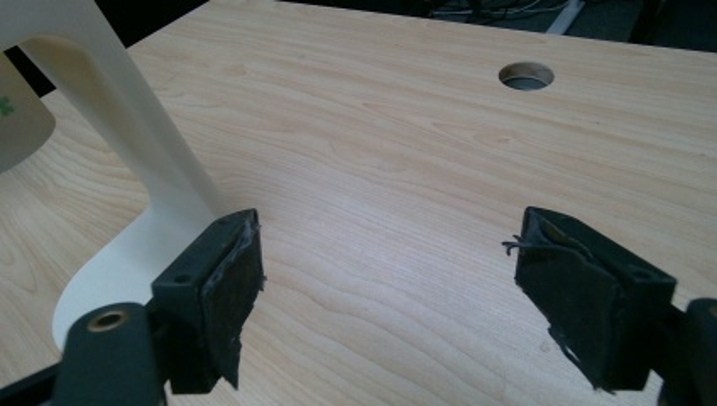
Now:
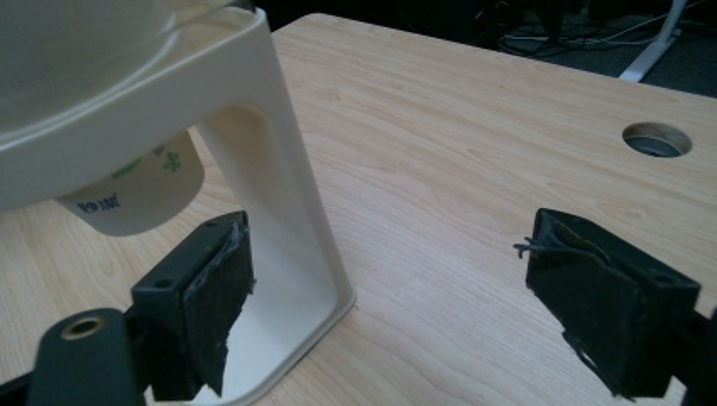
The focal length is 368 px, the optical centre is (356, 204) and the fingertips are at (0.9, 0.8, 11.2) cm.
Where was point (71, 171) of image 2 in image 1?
out of view
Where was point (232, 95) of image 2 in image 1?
[30, 24]
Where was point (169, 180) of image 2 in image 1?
[4, 124]
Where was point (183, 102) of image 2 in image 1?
out of view
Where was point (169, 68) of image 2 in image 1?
out of view
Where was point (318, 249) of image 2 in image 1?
[196, 193]
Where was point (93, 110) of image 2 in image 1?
out of view
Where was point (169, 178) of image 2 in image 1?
[6, 123]
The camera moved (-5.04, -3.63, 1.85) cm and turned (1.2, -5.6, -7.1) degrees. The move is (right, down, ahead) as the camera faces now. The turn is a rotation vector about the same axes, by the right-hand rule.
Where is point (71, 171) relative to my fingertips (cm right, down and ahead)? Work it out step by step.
In image 1: out of view, so can't triangulate
Estimated depth ≈ 10.0 cm
Right of the camera = (x - centre x) · depth / focal length = (71 - 356) · 10.0 / 368 = -7.7 cm
Down from the camera = (y - centre y) · depth / focal length = (171 - 204) · 10.0 / 368 = -0.9 cm
Offset = (right, down, depth) - fingertips = (-7.7, -0.9, 10.0) - (0.9, 0.8, 11.2) = (-8.6, -1.7, -1.2) cm
Between the fingers? no
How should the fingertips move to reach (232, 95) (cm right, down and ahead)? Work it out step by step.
In image 1: (30, 24)
Lens distortion: small
Corrected for the turn = (30, 24) rotated by (-1.2, 5.6, 7.1) degrees = (114, 13)
Parallax in x = 114 - 232 = -118 px
Pixels from centre = 114 - 356 = -242 px
Depth = (focal length · move right - pixels from centre · move ahead) / parallax = (368 · (-5.04) - (-242) · 1.85) / (-118) = (-1854.72 - (-447.7)) / (-118) = -1407.02 / (-118) = 11.9 cm
Right of the camera = (x - centre x) · depth / focal length = (232 - 356) · 11.9 / 368 = -4.0 cm
Down from the camera = (y - centre y) · depth / focal length = (95 - 204) · 11.9 / 368 = -3.5 cm
Offset = (right, down, depth) - fingertips = (-4.0, -3.5, 11.9) - (0.9, 0.8, 11.2) = (-4.9, -4.3, 0.7) cm
Between the fingers? no
